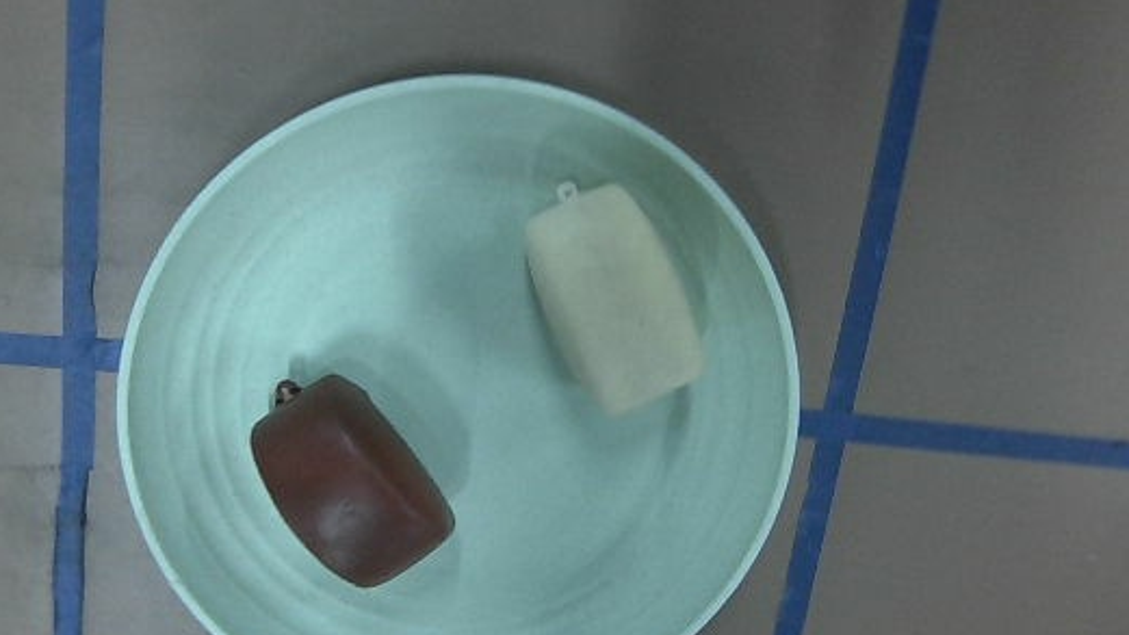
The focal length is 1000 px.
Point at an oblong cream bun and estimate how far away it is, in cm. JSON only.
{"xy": [614, 297], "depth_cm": 28.1}
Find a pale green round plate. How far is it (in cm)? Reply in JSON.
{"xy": [432, 219], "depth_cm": 30.4}
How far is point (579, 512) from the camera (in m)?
0.329
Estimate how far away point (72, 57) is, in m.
0.289
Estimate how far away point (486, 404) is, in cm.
31.9
